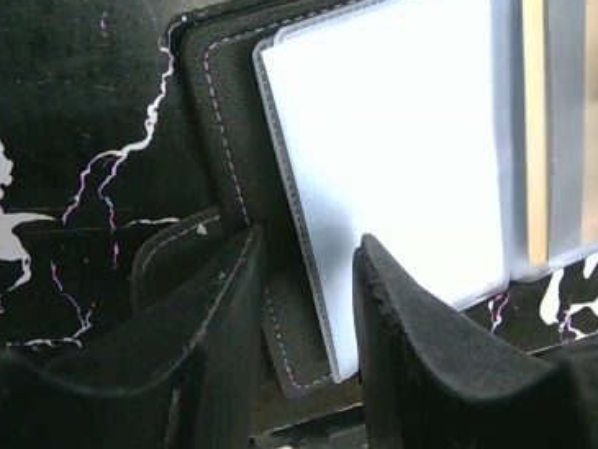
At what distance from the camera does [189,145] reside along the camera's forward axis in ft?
0.449

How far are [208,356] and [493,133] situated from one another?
105 mm

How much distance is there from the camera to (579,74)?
0.159 meters

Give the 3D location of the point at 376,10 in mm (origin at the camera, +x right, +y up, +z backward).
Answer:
(16, 45, -131)

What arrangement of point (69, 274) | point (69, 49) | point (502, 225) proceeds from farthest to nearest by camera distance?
point (502, 225)
point (69, 274)
point (69, 49)

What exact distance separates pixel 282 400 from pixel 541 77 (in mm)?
111

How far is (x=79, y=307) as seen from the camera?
0.475ft

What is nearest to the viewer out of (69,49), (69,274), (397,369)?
(397,369)

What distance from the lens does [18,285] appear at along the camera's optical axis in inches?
5.39

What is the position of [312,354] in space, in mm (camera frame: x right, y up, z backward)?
(3, -34, -171)

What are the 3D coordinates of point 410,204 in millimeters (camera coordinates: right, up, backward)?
(27, 5, -157)

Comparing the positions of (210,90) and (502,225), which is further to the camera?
(502,225)

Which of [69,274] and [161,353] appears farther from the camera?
[69,274]

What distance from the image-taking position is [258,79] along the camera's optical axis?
0.126 meters

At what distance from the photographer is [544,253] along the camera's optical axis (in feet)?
0.605

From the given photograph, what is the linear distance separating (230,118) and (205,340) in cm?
6.0

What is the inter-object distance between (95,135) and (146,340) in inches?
2.26

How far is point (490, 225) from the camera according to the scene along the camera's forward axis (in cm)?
17.2

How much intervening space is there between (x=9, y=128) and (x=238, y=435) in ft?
0.230

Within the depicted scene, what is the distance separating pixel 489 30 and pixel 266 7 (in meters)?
0.053

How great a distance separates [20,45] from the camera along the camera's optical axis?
0.115m

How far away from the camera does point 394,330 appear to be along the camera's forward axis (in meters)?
0.090
